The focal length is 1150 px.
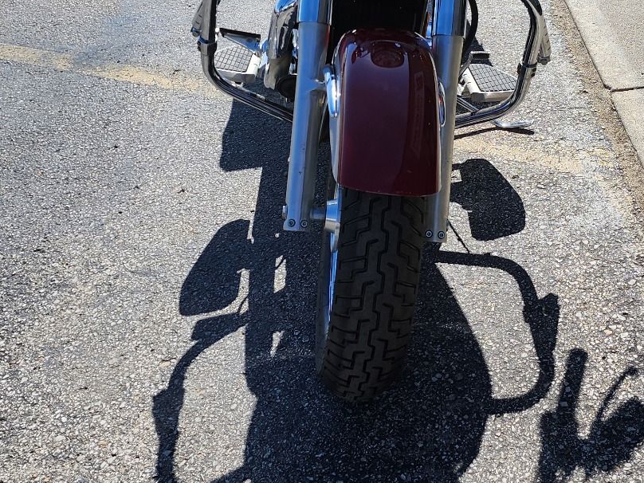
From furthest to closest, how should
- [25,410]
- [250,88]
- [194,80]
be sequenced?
[194,80], [250,88], [25,410]

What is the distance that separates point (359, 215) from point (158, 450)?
82cm

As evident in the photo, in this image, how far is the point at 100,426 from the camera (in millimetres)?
3142

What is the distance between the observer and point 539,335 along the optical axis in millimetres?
3306

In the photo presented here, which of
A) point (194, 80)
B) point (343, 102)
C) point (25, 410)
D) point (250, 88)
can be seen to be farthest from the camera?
point (194, 80)

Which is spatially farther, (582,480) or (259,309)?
(259,309)

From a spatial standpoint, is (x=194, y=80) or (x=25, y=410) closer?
(x=25, y=410)

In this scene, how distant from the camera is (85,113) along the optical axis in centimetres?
488

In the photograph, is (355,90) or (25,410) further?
(25,410)

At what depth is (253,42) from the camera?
4380 millimetres

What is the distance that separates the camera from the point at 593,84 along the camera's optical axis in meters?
4.65

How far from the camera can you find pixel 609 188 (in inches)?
155

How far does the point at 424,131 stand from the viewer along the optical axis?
8.86 ft

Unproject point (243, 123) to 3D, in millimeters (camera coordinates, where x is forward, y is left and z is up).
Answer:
(4706, 321, 485)

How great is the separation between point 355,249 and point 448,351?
0.65 metres

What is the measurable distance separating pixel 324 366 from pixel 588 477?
712mm

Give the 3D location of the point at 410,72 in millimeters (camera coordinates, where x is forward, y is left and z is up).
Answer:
(2742, -215, 408)

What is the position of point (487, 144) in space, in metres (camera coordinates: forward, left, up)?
(4.38, -0.64, 0.37)

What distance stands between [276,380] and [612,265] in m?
1.12

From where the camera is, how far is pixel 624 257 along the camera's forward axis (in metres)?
3.58

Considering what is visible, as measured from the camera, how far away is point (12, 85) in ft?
17.1

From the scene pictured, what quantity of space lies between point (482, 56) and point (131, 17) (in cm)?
238

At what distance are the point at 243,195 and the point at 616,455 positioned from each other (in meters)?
1.80
